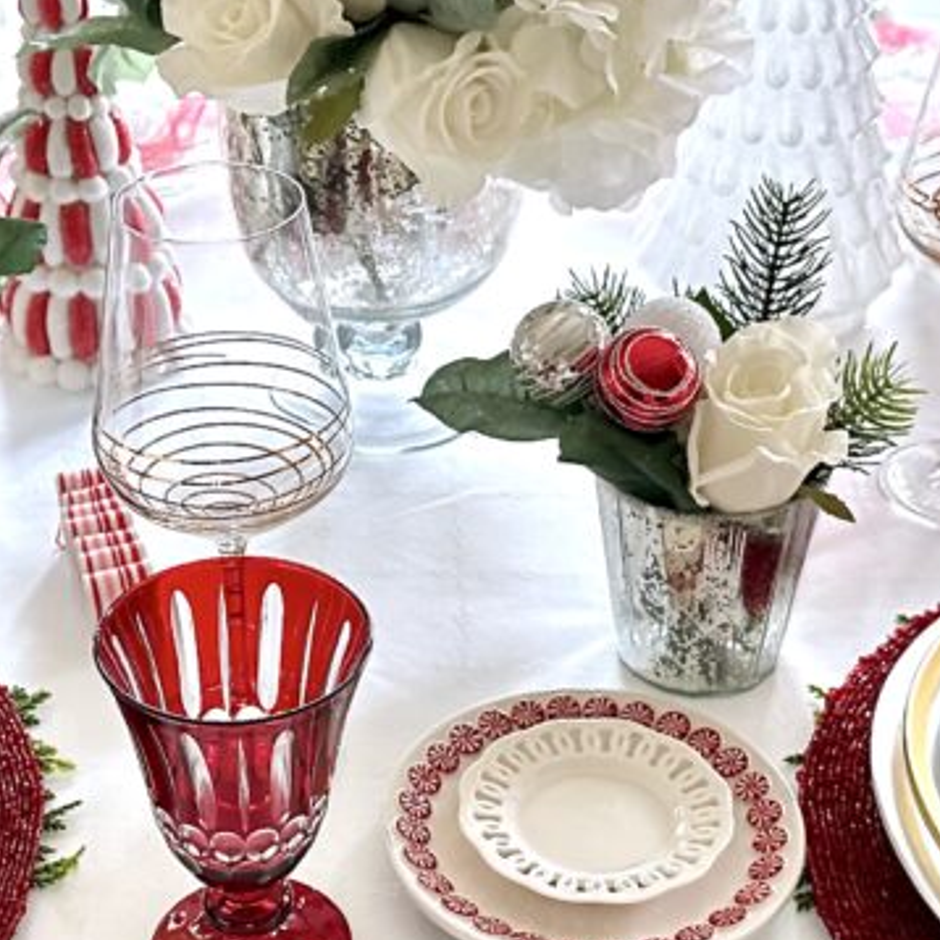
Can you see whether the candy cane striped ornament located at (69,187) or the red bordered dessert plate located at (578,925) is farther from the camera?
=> The candy cane striped ornament.
